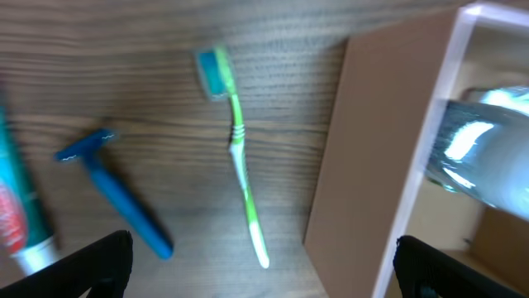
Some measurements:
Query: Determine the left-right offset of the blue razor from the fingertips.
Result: left 127 millimetres
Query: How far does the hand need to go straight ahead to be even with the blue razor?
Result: 97 millimetres
